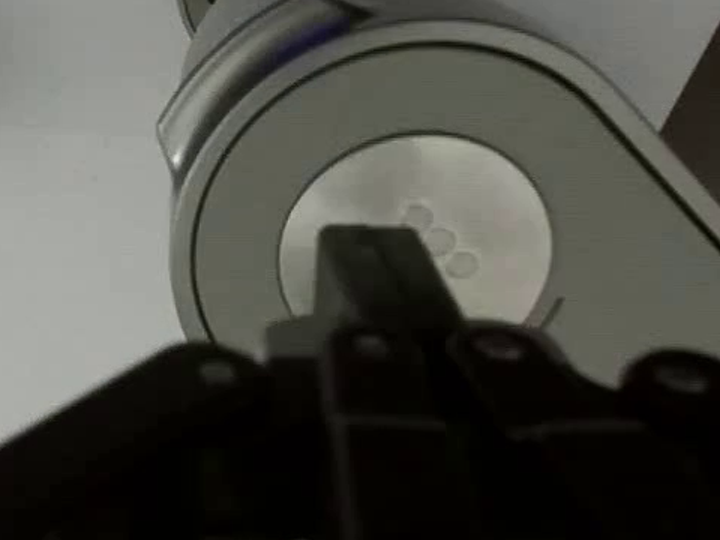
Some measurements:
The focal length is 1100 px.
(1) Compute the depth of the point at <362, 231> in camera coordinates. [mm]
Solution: 168 mm
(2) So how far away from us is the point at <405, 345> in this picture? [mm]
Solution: 133 mm
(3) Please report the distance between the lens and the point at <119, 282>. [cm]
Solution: 60.3 cm
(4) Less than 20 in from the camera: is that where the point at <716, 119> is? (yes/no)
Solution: No
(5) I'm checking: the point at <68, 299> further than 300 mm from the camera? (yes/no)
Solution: Yes
